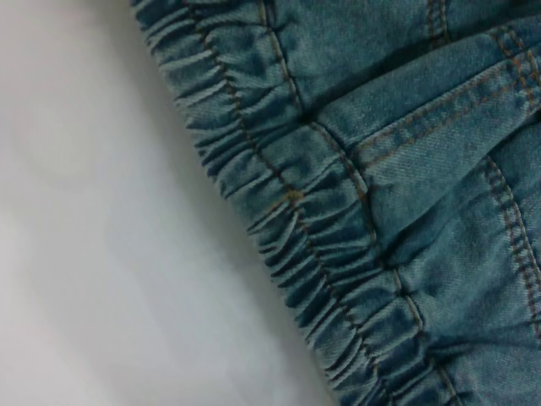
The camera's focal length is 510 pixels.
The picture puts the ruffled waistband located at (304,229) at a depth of 18.5 cm.
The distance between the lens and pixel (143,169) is 18.5 cm.
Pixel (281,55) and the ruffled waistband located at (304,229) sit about 6.4 cm from each other.
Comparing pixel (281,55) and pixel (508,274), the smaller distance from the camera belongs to pixel (281,55).
